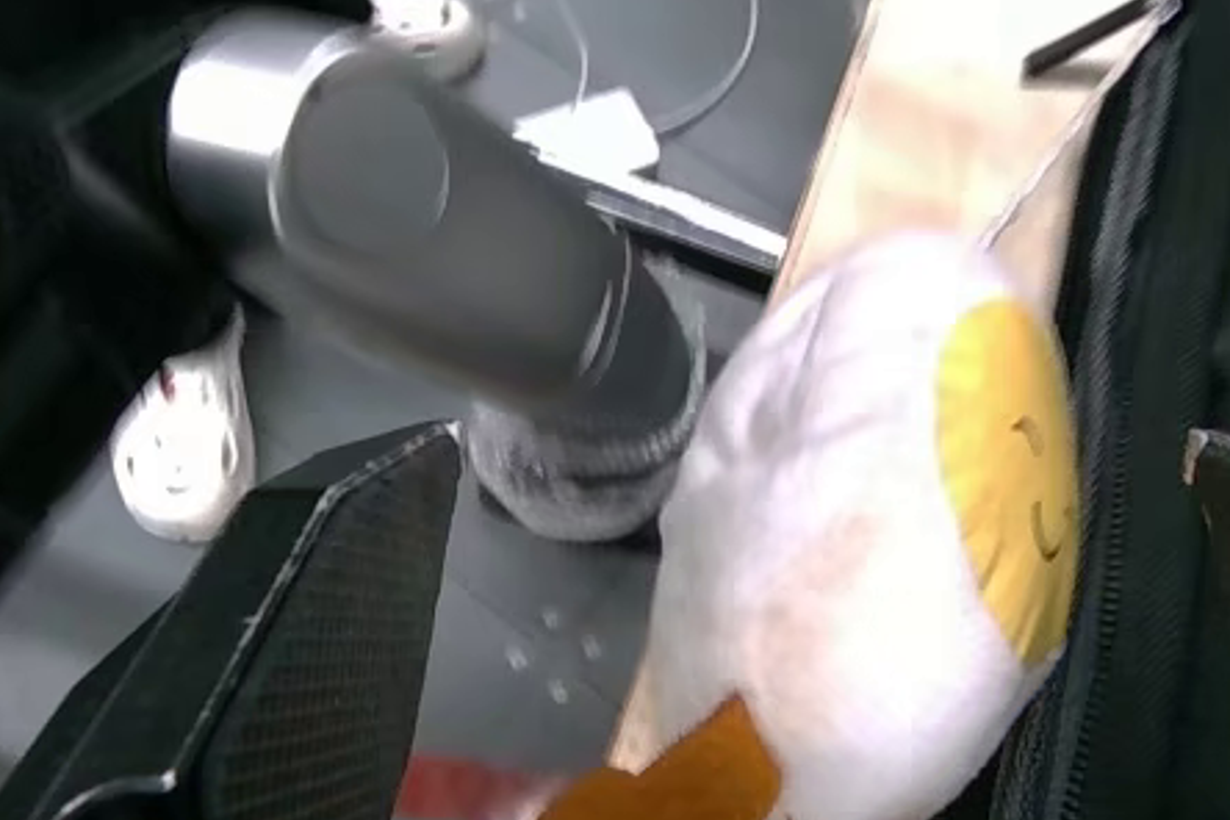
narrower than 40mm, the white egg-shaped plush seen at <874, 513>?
No
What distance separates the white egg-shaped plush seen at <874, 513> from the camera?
15.1cm
